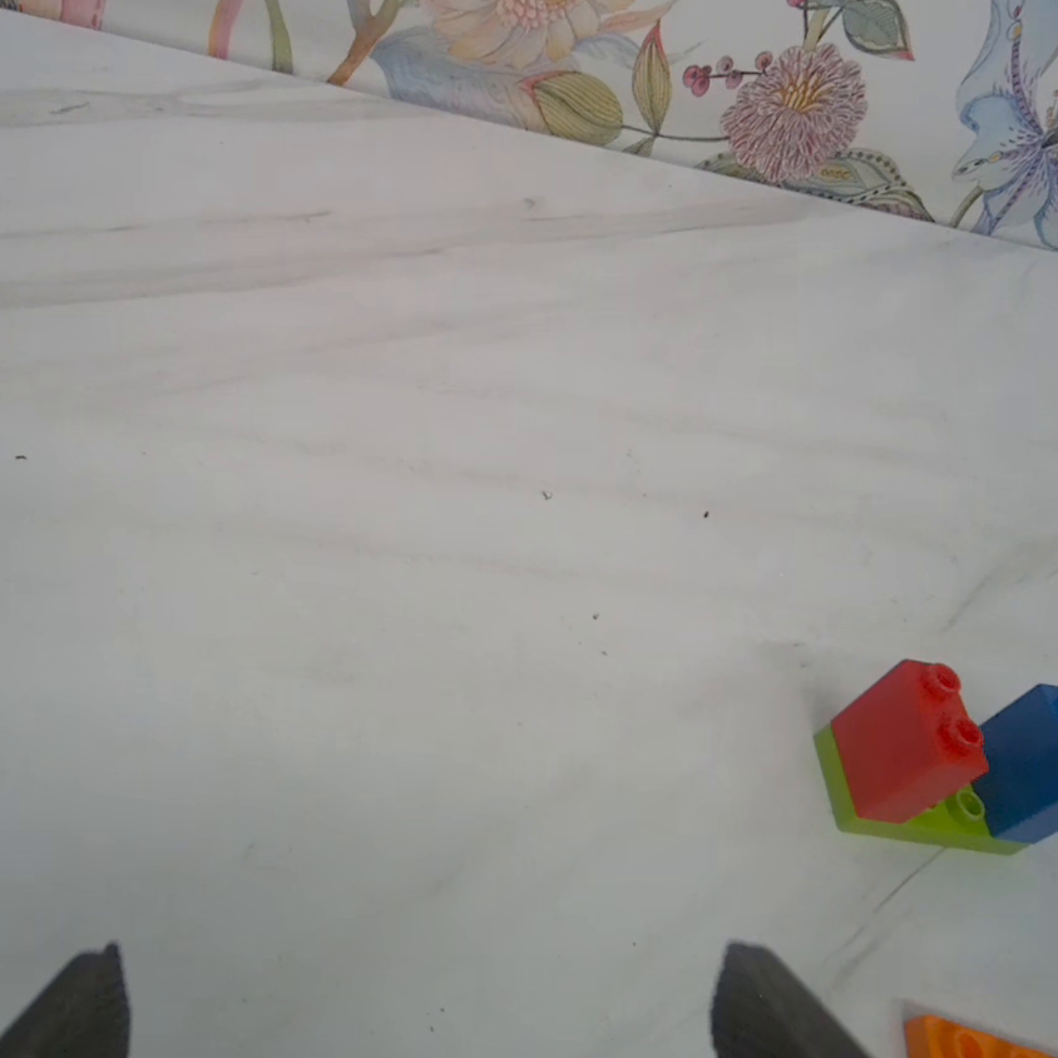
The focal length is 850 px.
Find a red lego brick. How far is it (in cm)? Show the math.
Position in the image: (908, 738)
Opposite edges: (843, 766), (968, 715)
Size in the image = √((968 - 843)² + (766 - 715)²) = 135 px
Actual size ≈ 4.1 cm
Depth = focal length · actual size / size in the image = 850 · 4.1 / 135 = 25.8 cm
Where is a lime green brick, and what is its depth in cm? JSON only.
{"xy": [958, 821], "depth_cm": 26.6}
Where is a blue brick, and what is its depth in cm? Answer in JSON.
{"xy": [1051, 780], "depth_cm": 24.9}
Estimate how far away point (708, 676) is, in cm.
29.0
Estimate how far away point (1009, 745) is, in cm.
26.5
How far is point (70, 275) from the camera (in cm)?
33.8
